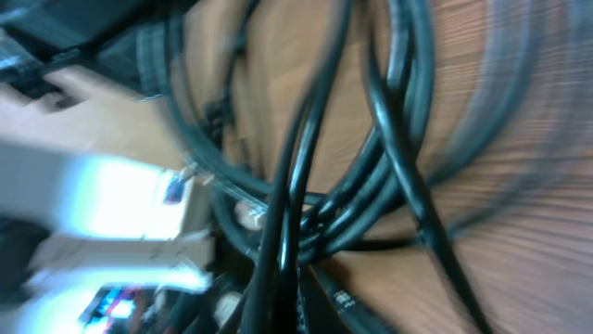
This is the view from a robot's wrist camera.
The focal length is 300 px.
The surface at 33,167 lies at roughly 320 cm from the camera.
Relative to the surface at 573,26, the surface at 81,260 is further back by 12 cm.
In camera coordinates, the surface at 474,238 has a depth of 26 cm.
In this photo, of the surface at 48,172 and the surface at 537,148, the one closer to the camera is the surface at 537,148.
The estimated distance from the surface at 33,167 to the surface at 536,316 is 421 cm.
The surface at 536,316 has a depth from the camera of 21 cm.
